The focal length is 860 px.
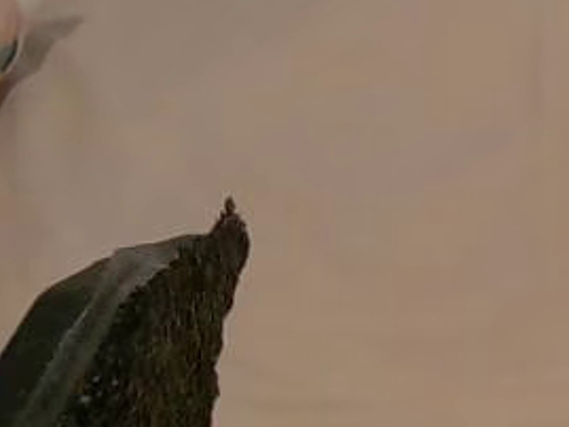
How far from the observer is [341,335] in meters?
0.439

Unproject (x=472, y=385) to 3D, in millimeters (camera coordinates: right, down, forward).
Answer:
(88, 81, 396)

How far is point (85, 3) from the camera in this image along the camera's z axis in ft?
2.567

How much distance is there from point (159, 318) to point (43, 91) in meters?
0.638

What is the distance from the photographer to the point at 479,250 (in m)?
0.459

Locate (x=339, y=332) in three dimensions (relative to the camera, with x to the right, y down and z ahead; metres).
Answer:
(0.028, 0.061, 0.440)

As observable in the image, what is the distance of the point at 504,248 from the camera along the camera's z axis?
456 millimetres

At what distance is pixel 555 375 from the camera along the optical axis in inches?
15.31

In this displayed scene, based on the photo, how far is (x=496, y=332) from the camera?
415 mm

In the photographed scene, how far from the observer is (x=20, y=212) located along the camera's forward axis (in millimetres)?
583

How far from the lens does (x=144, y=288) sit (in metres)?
0.082

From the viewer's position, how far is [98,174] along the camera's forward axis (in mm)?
593

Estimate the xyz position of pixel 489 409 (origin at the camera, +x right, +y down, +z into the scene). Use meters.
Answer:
(0.093, 0.090, 0.386)
